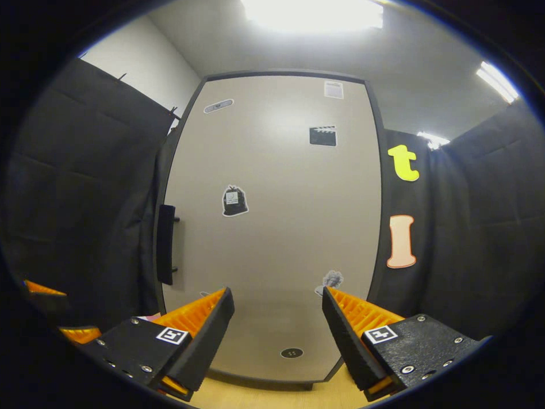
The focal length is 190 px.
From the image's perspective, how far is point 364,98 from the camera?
275mm

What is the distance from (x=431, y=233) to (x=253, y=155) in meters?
0.958

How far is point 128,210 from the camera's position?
81.1cm

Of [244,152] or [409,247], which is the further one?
[409,247]

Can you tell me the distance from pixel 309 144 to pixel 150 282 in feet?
3.561

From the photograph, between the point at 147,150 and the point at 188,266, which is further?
the point at 147,150

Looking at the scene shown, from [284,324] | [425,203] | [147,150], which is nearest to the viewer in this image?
[284,324]

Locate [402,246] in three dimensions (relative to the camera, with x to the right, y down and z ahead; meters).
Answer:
(0.708, 0.256, 0.793)

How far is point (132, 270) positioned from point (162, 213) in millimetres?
870

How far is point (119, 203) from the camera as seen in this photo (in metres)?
0.758

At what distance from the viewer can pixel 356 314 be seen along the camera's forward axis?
93 mm

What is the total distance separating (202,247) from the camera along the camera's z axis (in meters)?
0.281

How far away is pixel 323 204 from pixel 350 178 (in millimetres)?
63

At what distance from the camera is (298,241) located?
263 mm

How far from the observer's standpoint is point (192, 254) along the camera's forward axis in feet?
0.926

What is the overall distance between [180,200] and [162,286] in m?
0.199

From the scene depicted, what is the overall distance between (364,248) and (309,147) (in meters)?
0.198

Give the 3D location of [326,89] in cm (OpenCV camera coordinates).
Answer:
(10.6, -26.4, 29.0)

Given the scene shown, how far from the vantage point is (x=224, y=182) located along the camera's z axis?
0.949 ft

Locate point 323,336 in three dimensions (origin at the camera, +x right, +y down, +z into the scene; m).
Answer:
(0.088, 0.263, 0.235)

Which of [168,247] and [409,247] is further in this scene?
[409,247]

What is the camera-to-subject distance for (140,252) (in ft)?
2.679

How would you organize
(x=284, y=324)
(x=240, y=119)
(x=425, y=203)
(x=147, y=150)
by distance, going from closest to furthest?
(x=284, y=324) < (x=240, y=119) < (x=425, y=203) < (x=147, y=150)
